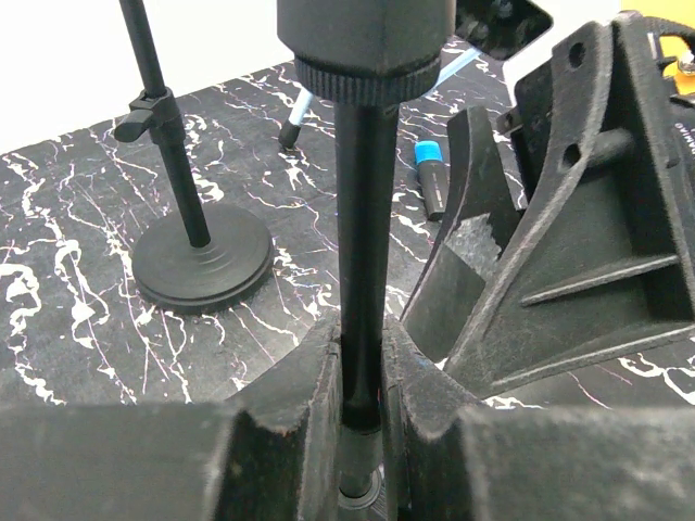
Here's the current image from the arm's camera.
Q1. Length of the straight line joining the point at 686,267 and the point at 268,123 (mm)? Return JSON.
A1. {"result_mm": 474}

Q2. The point at 268,123 — depth (mm)? Return JSON.
A2. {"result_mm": 539}

Q3. Which is farther away in this picture, the point at 241,67 or the point at 686,267? Return JSON.
A3. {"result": "point at 241,67"}

Q4. Who is nearer to the camera, the point at 520,300 or the point at 519,92? Return JSON.
A4. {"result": "point at 520,300"}

